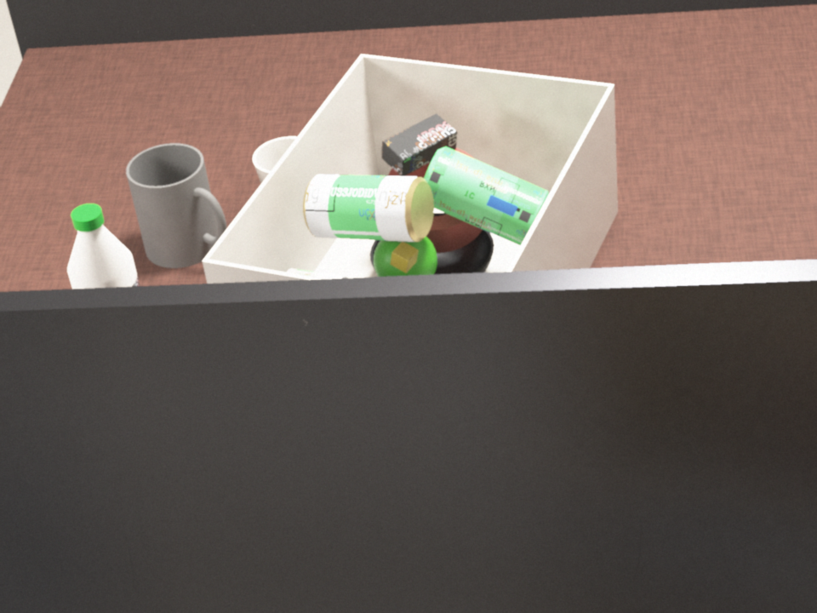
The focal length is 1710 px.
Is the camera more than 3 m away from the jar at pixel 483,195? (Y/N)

N

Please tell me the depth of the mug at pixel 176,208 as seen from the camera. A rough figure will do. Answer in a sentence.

It's roughly 1.9 m from the lens.

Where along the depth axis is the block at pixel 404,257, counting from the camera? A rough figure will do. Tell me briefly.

Estimated at 1.7 m.

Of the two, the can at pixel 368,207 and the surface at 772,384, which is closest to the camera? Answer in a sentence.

The surface at 772,384 is closer to the camera.

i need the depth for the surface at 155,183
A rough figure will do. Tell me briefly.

Approximately 2.0 m.

